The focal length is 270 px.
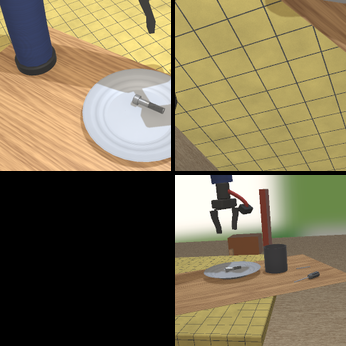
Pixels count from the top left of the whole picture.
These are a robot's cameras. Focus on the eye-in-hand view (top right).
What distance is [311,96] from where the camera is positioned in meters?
0.330

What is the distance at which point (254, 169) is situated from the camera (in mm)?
463

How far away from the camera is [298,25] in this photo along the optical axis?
0.829 ft

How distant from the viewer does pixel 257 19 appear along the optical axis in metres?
0.246

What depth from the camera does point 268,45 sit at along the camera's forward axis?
27.1 cm

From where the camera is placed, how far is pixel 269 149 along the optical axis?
1.370 ft

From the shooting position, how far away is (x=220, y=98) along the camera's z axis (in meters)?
0.331
